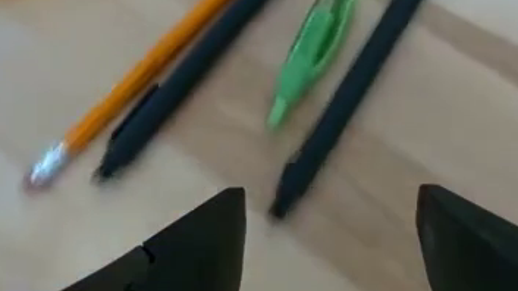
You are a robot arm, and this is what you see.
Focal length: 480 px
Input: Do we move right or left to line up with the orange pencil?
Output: left
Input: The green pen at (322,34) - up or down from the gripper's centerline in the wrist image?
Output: up
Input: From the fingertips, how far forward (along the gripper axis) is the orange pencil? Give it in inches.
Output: approx. 2.7 inches
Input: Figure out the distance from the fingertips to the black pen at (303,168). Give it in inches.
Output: approx. 2.3 inches
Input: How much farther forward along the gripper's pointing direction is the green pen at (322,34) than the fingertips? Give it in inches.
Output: approx. 3.2 inches
